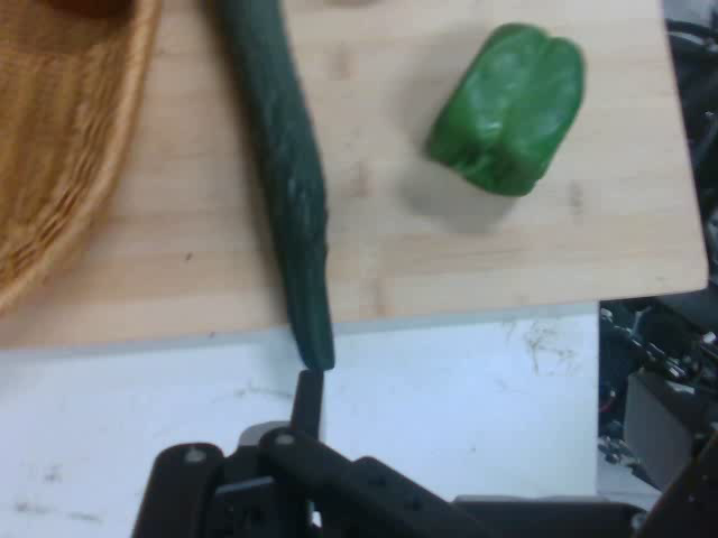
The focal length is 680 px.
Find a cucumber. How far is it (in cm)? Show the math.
Position in the image: (252, 22)
Opposite edges: (262, 187), (322, 173)
Size in pixels = √((322 − 262)² + (187 − 173)²) = 62 px
True size ≈ 3.3 cm
Depth = focal length × true size / size in pixels = 680 × 3.3 / 62 = 36.2 cm
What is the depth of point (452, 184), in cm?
39.3
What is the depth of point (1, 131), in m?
0.375
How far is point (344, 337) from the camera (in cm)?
38.0
